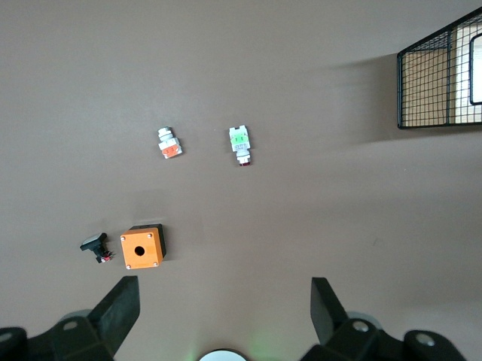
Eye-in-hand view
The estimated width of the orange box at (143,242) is 9 centimeters.
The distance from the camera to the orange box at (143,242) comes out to 61 centimeters.
